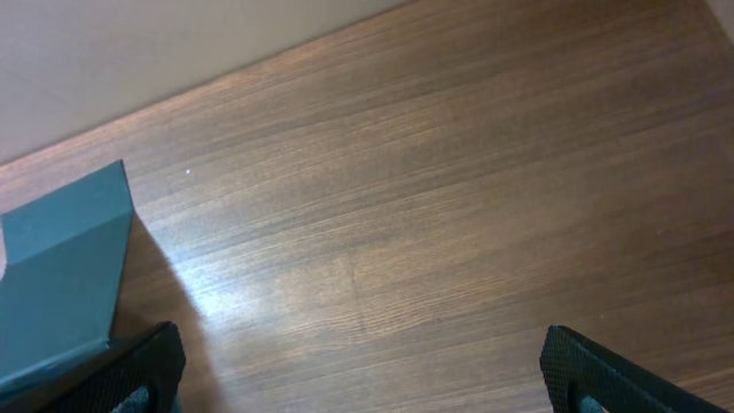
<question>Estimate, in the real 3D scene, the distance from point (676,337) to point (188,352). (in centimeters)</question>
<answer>52.7 cm</answer>
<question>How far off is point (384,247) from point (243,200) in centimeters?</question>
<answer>18.8 cm</answer>
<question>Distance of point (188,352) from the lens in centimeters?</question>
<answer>44.2 cm</answer>
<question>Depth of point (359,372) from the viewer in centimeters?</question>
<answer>40.7 cm</answer>
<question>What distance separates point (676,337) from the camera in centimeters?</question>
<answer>36.6 cm</answer>
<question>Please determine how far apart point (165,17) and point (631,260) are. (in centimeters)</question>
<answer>56.4 cm</answer>
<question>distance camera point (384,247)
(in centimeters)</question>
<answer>43.0 cm</answer>
